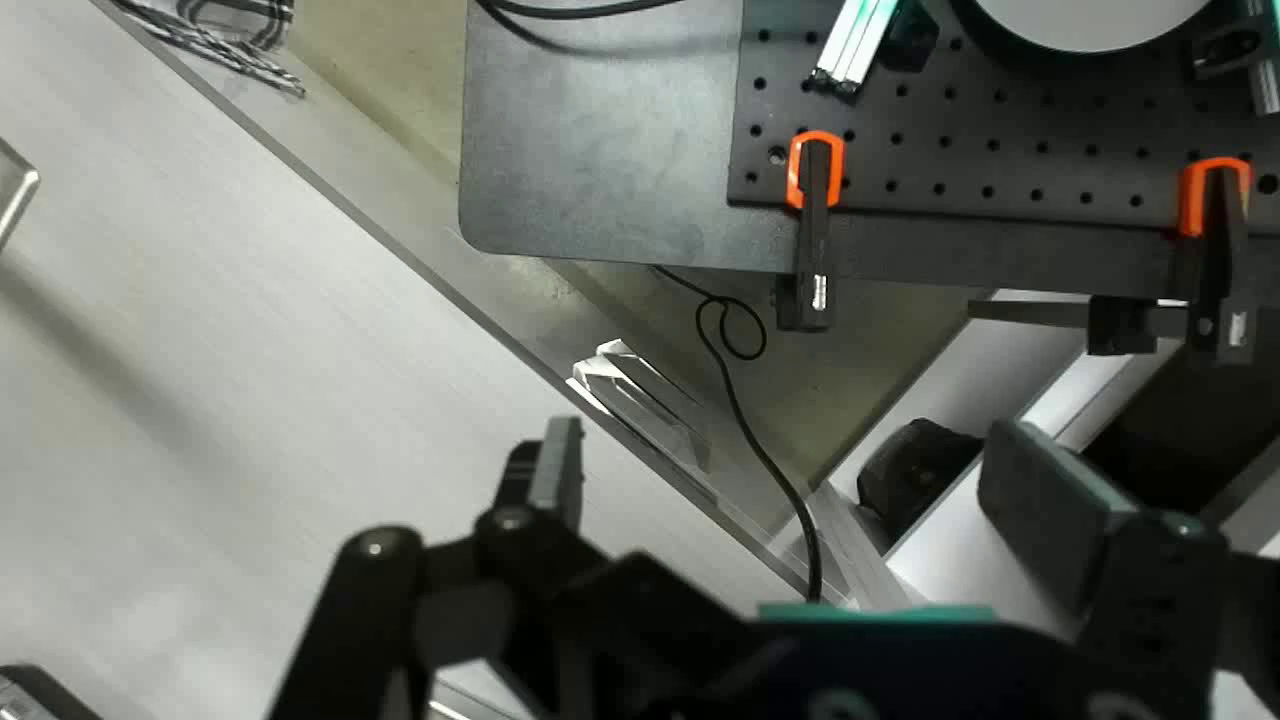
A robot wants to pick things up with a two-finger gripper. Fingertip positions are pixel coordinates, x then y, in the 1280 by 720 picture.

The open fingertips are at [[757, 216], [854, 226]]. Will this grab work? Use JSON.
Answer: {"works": true}

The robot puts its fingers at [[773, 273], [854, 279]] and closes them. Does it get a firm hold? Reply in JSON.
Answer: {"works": true}

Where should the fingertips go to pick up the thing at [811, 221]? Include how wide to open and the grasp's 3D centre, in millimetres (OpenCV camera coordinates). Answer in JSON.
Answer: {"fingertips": [[777, 226], [848, 231]], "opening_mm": 40, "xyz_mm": [97, -77, 420]}

